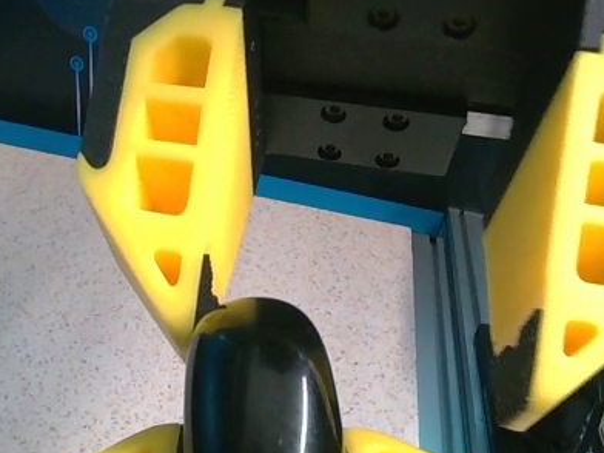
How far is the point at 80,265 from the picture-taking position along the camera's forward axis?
1.798 feet

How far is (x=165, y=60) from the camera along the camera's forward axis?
11.0 centimetres

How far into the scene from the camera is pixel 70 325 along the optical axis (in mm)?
484

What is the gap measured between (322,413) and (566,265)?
50 mm

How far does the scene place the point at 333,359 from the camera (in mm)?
504

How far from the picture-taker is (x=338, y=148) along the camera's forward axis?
166 millimetres

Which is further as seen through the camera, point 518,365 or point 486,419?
point 486,419

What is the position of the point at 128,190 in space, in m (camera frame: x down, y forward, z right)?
(-0.006, 0.102, -0.030)

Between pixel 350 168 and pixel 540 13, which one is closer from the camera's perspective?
pixel 540 13

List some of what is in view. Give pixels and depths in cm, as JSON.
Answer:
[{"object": "glossy black round charging case", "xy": [259, 385], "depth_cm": 6.9}]

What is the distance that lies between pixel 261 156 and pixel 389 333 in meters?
0.413

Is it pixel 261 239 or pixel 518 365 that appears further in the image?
pixel 261 239

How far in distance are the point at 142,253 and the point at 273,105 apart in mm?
70

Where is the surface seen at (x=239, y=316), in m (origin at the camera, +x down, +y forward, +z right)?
(0.012, 0.077, -0.008)

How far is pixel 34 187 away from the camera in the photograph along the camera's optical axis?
639 mm

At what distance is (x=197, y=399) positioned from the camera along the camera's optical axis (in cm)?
7.1

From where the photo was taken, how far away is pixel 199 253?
9.9 cm

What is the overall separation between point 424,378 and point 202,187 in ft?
1.523
